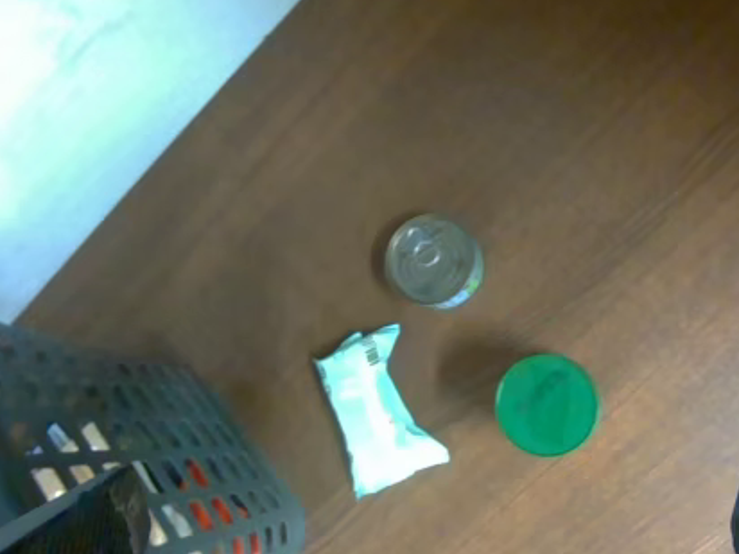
Operator: In terms of distance to the camera, which is greater: the spot at (296, 185) or the spot at (585, 135)?
A. the spot at (585, 135) B. the spot at (296, 185)
Robot: B. the spot at (296, 185)
Operator: Does the camera see the spot at (709, 366) at a greater distance than the spot at (591, 180)?
A. No B. Yes
Robot: A. No
Operator: Which is farther from the spot the photo was taken from, the spot at (384, 406) or the spot at (85, 397)?
A. the spot at (384, 406) B. the spot at (85, 397)
Robot: A. the spot at (384, 406)
Operator: So how far away from us is the spot at (619, 454) in this picture?
A. 239 mm B. 411 mm
Robot: B. 411 mm
